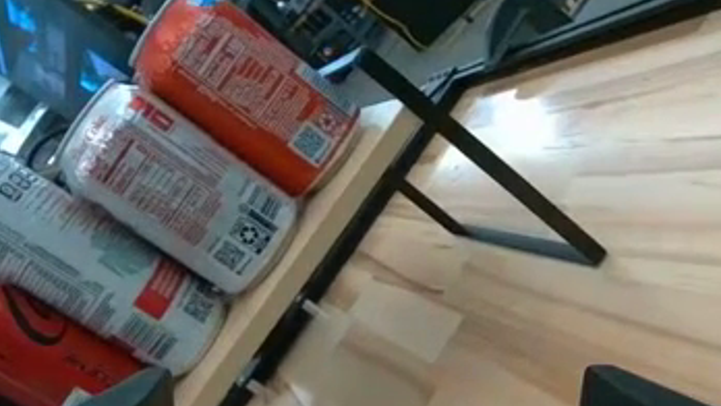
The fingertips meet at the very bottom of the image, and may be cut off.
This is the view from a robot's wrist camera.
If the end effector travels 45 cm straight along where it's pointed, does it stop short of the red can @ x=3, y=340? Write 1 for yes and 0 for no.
0
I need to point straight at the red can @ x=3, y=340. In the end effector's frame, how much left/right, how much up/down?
17.5 cm left and 9.7 cm down
